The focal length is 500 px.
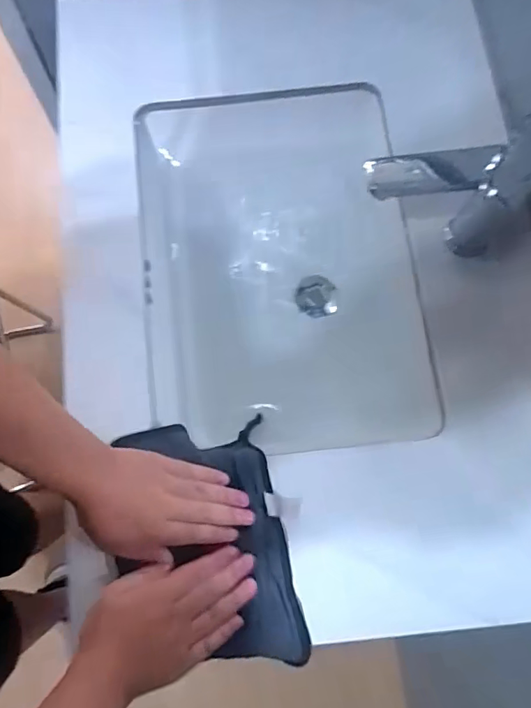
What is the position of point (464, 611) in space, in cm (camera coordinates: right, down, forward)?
(18.4, 24.1, 45.7)

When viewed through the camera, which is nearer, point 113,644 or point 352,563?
point 113,644

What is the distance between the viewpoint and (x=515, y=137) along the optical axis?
413 mm

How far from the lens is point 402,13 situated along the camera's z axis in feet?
2.312

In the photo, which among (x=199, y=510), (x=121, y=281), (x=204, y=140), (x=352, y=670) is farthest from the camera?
(x=352, y=670)

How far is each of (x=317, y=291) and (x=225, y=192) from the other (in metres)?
0.183

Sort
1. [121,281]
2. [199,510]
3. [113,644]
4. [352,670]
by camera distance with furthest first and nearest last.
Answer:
[352,670], [121,281], [199,510], [113,644]

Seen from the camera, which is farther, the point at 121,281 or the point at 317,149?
the point at 317,149

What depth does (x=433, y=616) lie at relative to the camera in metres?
0.457

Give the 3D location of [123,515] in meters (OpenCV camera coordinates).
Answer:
(-0.129, 0.146, 0.435)

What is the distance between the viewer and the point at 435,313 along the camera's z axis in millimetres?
590

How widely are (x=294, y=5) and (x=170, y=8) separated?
17.1 cm

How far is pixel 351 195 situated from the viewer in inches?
26.97

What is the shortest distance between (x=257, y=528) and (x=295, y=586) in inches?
2.57

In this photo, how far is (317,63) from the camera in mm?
809

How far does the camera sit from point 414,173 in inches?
17.58

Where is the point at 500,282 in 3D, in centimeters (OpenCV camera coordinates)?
(24.9, -7.5, 54.6)

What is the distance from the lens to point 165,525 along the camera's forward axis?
0.450 metres

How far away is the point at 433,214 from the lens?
0.559 metres

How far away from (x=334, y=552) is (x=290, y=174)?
0.481 metres

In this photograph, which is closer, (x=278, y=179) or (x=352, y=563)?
(x=352, y=563)

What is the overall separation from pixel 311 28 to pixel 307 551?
720 mm

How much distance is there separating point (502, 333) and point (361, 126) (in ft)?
1.034
